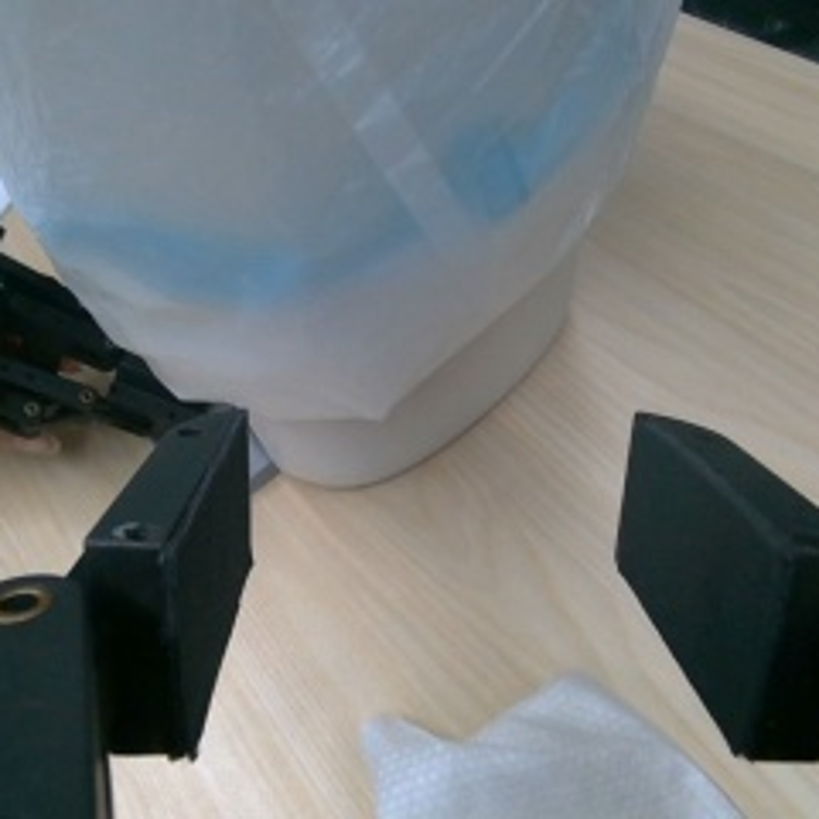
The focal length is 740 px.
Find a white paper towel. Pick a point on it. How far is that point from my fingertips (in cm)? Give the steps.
Where the fingertips would meet: pixel (422, 452), depth: about 11.2 cm
White paper towel: pixel (568, 759), depth: about 22.6 cm
Forward = object depth - fingertip depth = 22.6 - 11.2 = 11.4 cm
Right of the fingertips: about 5.4 cm
Down from the fingertips: about 10.1 cm
Straight-line distance = sqrt(forward^2 + right^2 + down^2) = sqrt(11.4^2 + 5.4^2 + 10.1^2) = 16.2 cm
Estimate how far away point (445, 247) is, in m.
0.196
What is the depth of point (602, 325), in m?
0.354
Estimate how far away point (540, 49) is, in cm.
17.2
